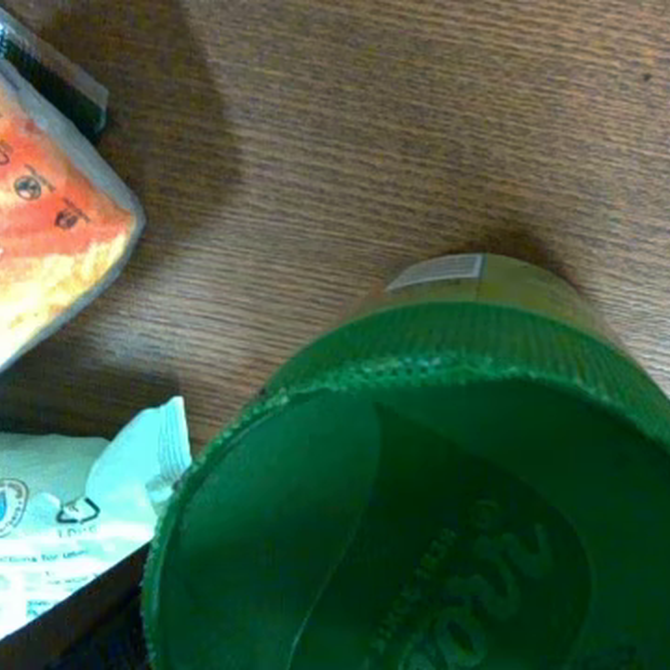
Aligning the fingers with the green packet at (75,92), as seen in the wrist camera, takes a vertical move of 0.06 m up.
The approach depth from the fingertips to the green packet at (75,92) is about 0.07 m.
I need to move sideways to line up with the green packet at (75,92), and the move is 0.08 m left.
